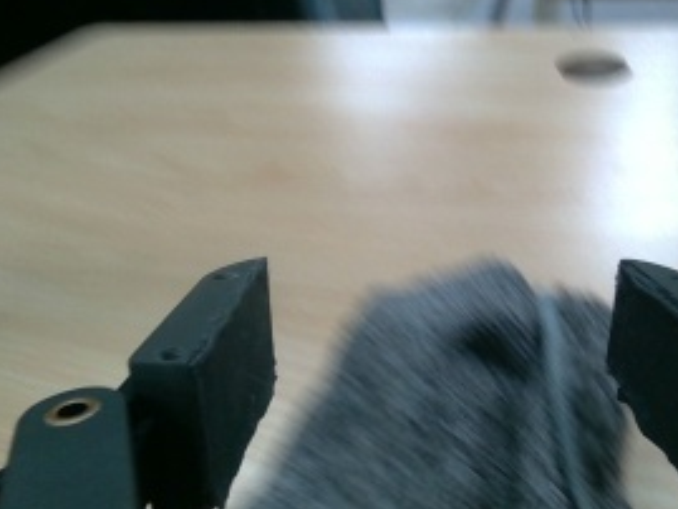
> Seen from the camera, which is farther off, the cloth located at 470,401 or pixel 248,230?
Looks like pixel 248,230.
